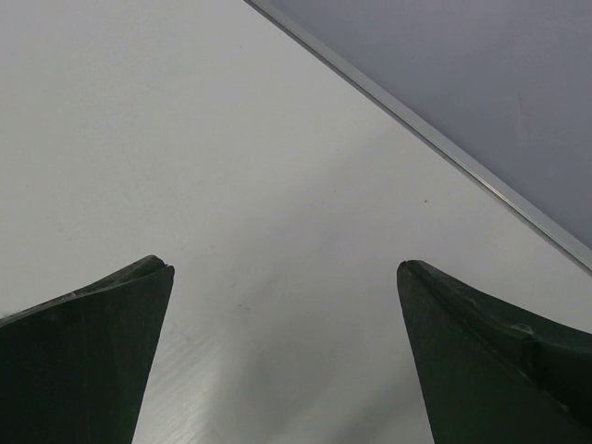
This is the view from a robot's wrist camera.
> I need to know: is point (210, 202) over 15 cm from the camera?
yes
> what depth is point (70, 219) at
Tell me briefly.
Close to 24.7 cm.
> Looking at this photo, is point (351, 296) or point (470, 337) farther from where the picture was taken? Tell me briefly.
The more distant is point (351, 296).
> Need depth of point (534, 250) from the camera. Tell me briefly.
It's 22.4 cm away.
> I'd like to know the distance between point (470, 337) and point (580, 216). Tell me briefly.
About 19.7 cm, straight-line.
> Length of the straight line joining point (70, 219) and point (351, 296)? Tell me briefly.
The distance is about 17.9 cm.
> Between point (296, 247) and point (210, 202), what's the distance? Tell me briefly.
Looks like 6.2 cm.
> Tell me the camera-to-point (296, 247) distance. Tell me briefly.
23.1 cm from the camera.
